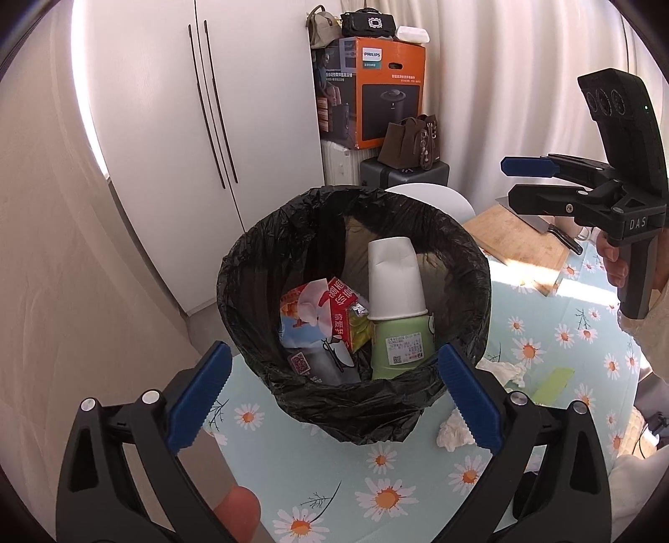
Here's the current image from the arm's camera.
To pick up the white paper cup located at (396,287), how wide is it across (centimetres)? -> Approx. 5.8cm
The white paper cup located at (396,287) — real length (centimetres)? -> Approx. 8.9cm
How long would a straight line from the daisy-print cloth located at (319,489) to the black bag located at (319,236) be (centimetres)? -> Approx. 31.0cm
